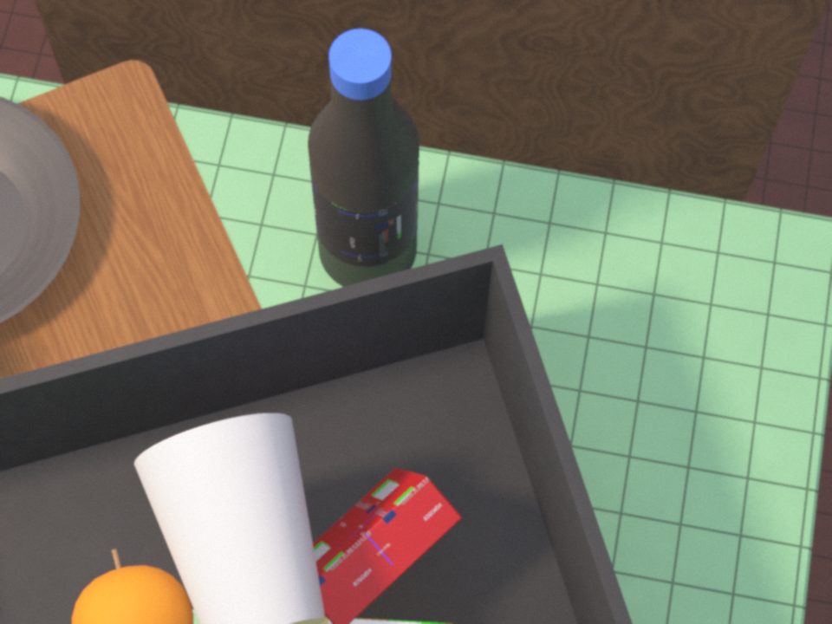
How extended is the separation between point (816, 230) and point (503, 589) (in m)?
0.297

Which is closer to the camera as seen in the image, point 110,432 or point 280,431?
point 280,431

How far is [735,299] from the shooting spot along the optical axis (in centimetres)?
106.8

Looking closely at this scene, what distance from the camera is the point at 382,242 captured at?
1002 millimetres

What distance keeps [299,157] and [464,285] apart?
186mm

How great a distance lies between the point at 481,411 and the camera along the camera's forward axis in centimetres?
103.7

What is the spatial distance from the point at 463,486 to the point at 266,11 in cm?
70.4

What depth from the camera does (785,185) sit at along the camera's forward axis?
2100 millimetres

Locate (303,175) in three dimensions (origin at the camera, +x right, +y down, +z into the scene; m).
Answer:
(-0.069, -0.084, 1.096)

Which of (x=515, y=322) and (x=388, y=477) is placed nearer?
(x=515, y=322)

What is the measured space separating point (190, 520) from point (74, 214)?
0.856 feet

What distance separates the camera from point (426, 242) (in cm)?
108.0

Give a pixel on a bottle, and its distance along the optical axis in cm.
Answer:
(364, 166), 92.5 cm

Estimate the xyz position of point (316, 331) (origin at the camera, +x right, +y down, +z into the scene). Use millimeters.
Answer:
(-54, 11, 964)

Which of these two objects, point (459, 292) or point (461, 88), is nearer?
point (459, 292)

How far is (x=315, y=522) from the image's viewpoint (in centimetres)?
101.2

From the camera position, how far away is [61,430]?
989mm

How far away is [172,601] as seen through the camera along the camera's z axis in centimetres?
88.5
